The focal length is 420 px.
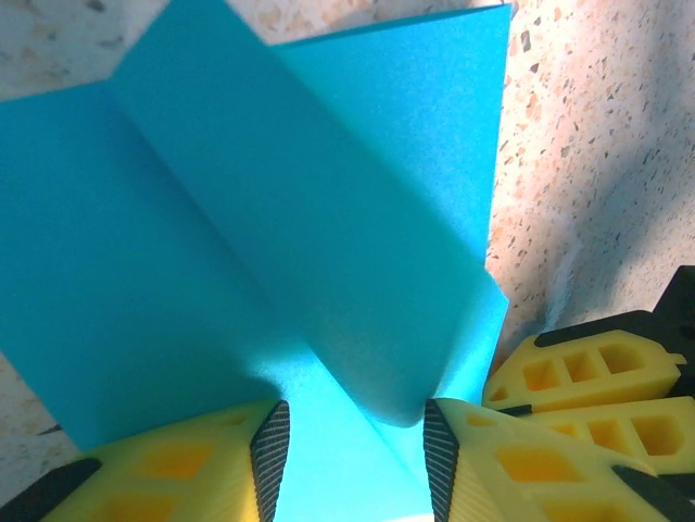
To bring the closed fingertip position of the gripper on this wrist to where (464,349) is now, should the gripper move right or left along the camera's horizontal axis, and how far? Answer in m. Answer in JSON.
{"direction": "right", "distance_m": 0.029}

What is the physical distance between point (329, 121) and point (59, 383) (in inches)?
2.27

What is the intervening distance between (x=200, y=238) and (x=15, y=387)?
1.29 inches

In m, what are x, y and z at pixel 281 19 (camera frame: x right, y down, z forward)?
(-0.010, -0.035, 0.061)

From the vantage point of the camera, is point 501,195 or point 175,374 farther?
point 501,195

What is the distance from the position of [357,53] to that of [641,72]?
0.112m

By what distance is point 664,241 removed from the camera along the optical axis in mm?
213

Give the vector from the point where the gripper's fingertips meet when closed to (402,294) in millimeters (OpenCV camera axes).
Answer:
(11, -26, 5)

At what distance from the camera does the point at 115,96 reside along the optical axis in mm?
52

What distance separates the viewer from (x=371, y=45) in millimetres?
69

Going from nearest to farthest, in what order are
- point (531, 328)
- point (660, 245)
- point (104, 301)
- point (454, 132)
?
1. point (104, 301)
2. point (454, 132)
3. point (531, 328)
4. point (660, 245)

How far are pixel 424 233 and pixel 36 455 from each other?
0.080 m

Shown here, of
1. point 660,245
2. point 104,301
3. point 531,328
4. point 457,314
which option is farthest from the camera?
point 660,245

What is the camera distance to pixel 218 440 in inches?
2.69

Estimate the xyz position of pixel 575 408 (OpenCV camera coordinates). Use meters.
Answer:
(0.067, 0.044, 0.124)

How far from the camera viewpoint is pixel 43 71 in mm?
48

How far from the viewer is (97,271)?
58 mm

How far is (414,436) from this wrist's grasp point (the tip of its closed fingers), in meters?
0.042

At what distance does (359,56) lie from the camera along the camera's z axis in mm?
69

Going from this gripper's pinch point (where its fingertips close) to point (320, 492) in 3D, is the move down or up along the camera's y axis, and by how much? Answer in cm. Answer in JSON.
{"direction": "down", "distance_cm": 2.8}

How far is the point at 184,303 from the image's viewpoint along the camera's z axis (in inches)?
2.64

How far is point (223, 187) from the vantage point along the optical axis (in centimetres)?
6.4

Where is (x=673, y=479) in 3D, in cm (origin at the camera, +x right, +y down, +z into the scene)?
(7.7, 5.2, 9.9)

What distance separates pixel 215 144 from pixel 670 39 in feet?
0.497

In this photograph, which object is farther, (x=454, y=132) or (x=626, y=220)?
(x=626, y=220)

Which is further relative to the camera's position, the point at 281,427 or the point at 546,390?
the point at 546,390
